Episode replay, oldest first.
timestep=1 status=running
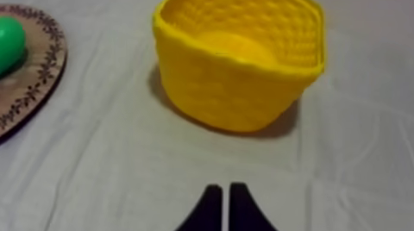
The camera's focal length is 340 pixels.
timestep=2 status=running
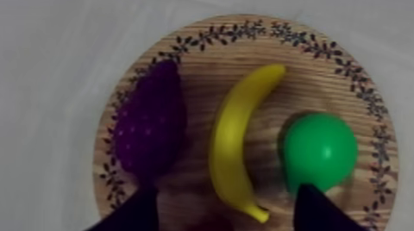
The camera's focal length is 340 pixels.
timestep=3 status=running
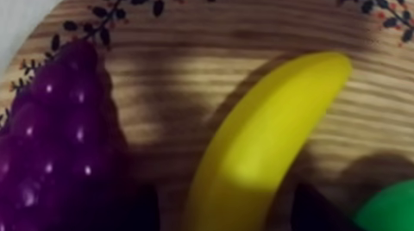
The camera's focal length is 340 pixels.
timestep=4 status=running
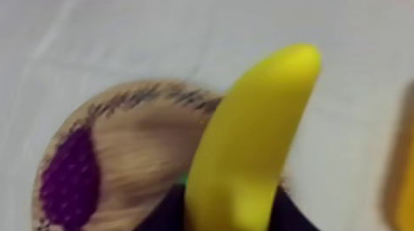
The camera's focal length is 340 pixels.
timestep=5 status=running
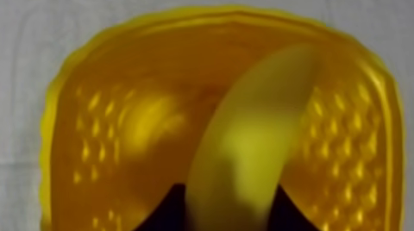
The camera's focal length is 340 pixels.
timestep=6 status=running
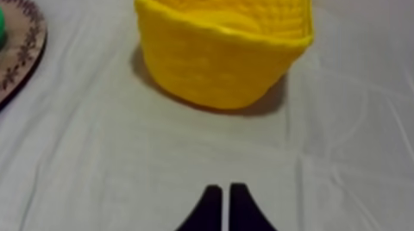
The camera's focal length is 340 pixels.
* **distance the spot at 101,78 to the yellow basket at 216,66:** 137mm
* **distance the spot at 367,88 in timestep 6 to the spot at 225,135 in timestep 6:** 258mm
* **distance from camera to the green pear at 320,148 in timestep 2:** 259mm
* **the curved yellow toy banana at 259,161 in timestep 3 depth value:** 112mm
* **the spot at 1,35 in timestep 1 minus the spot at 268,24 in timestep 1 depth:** -136mm
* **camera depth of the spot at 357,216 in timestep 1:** 328mm
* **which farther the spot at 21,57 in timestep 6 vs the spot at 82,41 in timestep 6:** the spot at 82,41 in timestep 6
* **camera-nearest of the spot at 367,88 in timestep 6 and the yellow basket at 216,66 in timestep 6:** the yellow basket at 216,66 in timestep 6
